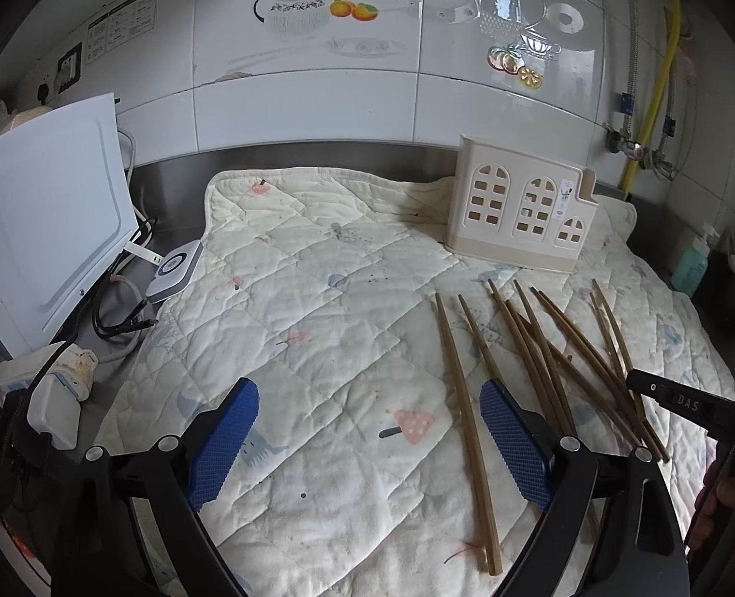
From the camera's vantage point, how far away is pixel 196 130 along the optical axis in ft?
1.14

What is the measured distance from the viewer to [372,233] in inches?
15.04

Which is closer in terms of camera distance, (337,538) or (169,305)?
(337,538)

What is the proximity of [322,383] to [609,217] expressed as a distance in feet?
1.90

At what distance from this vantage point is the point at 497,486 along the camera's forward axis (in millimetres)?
144

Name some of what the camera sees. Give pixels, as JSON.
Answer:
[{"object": "white appliance", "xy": [43, 219]}, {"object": "power strip", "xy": [52, 398]}]

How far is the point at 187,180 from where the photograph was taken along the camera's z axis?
14.96 inches

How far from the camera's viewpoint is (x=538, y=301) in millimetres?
289

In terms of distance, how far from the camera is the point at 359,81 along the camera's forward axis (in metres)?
0.33

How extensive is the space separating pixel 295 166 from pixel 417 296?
0.830ft

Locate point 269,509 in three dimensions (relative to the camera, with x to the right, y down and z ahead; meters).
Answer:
(-0.055, 0.118, 0.130)

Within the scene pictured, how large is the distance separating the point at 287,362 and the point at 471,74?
43.6cm

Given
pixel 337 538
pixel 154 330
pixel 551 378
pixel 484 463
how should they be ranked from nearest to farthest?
pixel 337 538, pixel 484 463, pixel 551 378, pixel 154 330

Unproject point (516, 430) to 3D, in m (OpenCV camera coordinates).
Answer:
(0.046, 0.041, 0.078)

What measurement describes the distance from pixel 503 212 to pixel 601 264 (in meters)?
0.23

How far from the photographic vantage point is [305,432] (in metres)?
0.17

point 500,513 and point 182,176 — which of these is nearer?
point 500,513

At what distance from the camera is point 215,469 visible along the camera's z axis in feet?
0.23
